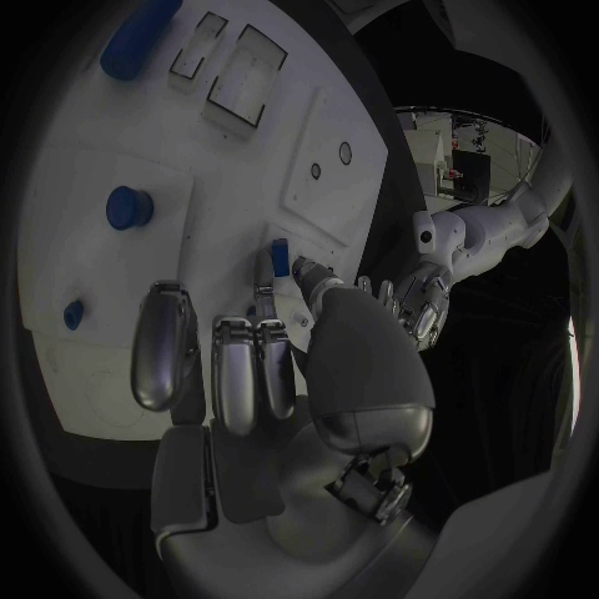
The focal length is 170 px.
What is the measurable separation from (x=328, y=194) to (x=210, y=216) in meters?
0.123

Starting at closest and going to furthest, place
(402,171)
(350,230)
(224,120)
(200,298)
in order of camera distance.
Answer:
1. (224,120)
2. (200,298)
3. (350,230)
4. (402,171)

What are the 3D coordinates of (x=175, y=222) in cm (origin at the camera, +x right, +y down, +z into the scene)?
(-8.2, -4.1, 9.3)

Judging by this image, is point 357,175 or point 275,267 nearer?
point 275,267

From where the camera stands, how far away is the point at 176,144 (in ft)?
0.274

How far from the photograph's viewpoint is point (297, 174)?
14.0 centimetres

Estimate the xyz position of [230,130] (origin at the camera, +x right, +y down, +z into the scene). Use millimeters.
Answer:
(-51, -106, 102)

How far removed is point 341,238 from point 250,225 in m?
0.117

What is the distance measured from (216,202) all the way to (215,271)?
4.6 cm

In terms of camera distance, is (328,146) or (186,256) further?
(328,146)

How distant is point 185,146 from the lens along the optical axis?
88 mm

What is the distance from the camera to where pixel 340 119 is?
144 mm

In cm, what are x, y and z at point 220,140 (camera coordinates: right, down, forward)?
(-5.8, -9.8, 10.1)

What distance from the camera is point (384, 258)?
30.7 centimetres

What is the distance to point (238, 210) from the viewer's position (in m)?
0.129

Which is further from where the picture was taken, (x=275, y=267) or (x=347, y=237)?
(x=347, y=237)

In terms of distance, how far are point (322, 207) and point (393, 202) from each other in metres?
0.203

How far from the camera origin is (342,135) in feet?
0.501

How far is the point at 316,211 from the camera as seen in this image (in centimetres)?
16.6

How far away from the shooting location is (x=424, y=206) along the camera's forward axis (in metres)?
0.396

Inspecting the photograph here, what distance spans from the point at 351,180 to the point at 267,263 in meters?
0.139

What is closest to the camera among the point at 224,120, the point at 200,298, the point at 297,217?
the point at 224,120

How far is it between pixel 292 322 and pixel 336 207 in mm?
121
